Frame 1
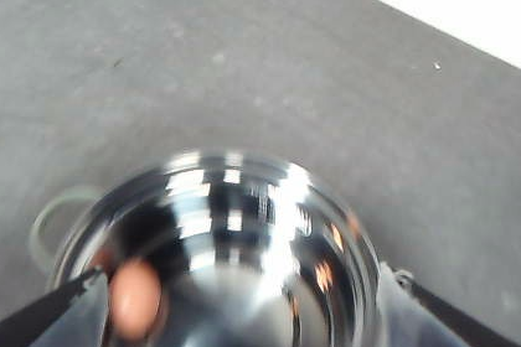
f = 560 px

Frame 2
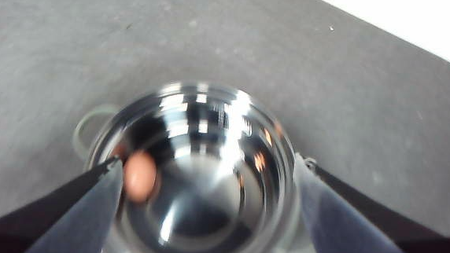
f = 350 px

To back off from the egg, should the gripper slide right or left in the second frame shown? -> Right.
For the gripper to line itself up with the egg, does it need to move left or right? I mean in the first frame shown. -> Left.
